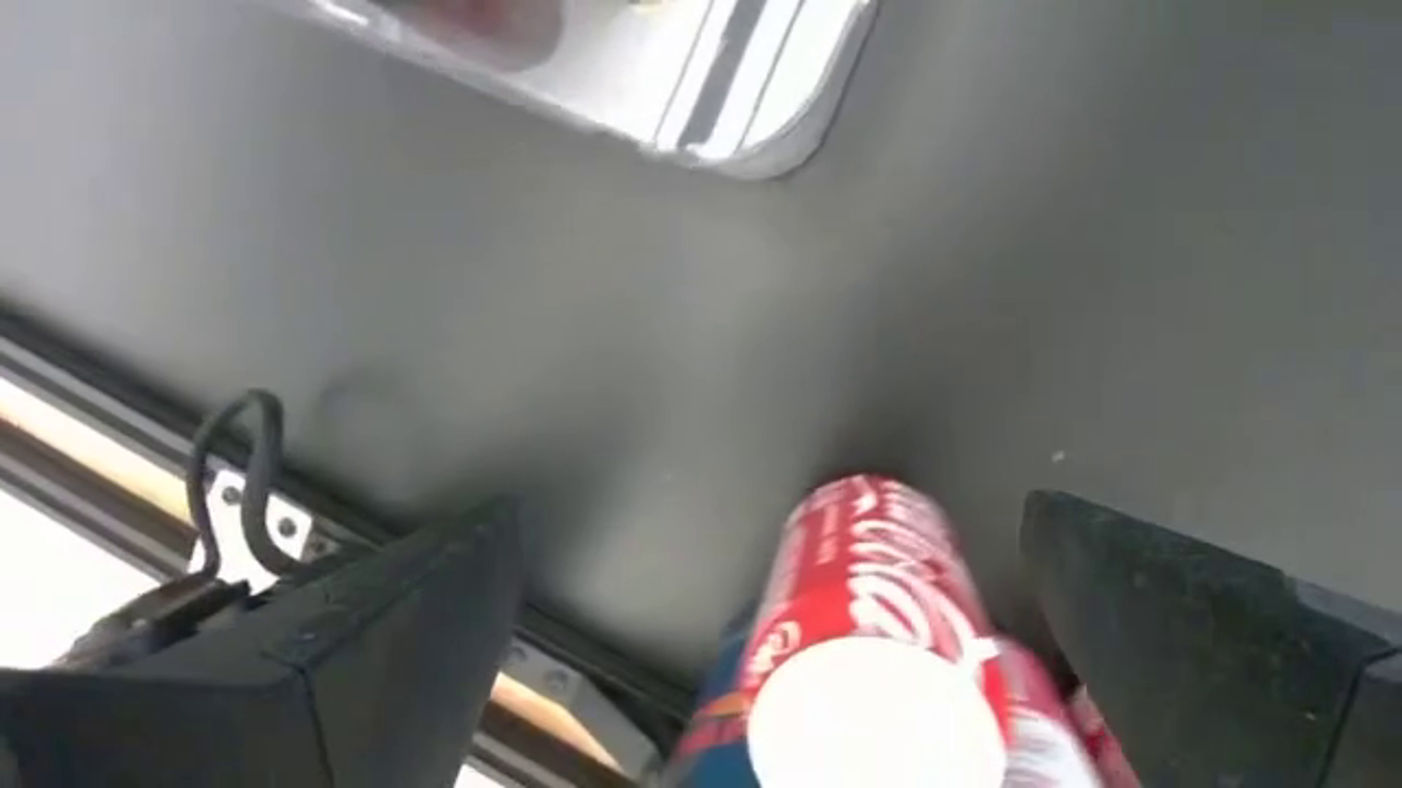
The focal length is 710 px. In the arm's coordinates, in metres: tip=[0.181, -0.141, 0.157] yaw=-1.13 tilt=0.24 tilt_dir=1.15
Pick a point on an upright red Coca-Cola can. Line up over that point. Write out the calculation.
Upright red Coca-Cola can: pixel (866, 638)
Spot straight below the gripper: (805, 382)
Error right in the picture: about 0.017 m
Error up in the picture: about -0.038 m
Picture right, in the arm's axes = (cos(yaw), sin(yaw)) = (cos(-1.13), sin(-1.13)) = (0.427, -0.904)
Picture up, in the arm's axes = (-sin(yaw), cos(yaw)) = (0.904, 0.427)
Move = error right * picture right + error up * picture up = 0.017 * (0.427, -0.904) + (-0.038) * (0.904, 0.427) = (-0.027, -0.032) m
New position = tip + move = (0.181, -0.141) + (-0.027, -0.032) = (0.154, -0.173) m
Length of the move = sqrt((-0.027)^2 + (-0.032)^2) = 0.042 m
Already lined up (within 0.02 m)? 0.042 >= 0.02, so no
